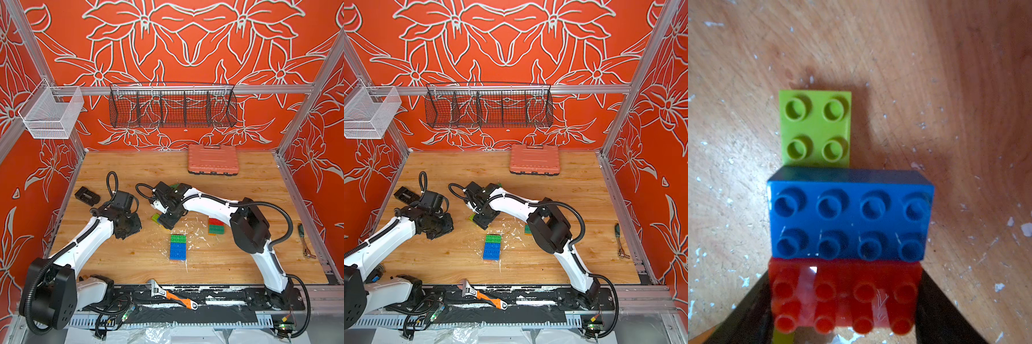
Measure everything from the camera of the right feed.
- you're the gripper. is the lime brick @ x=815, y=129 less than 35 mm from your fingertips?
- No.
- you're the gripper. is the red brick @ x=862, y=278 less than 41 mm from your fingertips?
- Yes.
